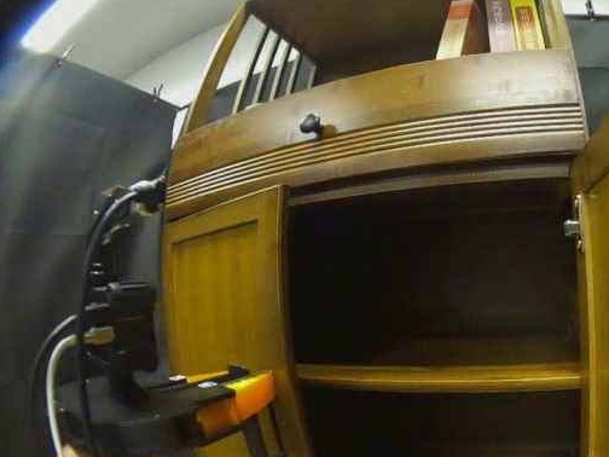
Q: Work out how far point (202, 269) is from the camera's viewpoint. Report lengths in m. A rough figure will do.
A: It's 0.53 m away.
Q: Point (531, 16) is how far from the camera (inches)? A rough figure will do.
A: 20 in.
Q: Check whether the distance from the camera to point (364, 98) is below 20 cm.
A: no
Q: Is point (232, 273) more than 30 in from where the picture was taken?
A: no
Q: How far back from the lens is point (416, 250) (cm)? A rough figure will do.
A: Its depth is about 80 cm.
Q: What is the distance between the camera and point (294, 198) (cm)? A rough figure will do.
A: It's roughly 49 cm from the lens.
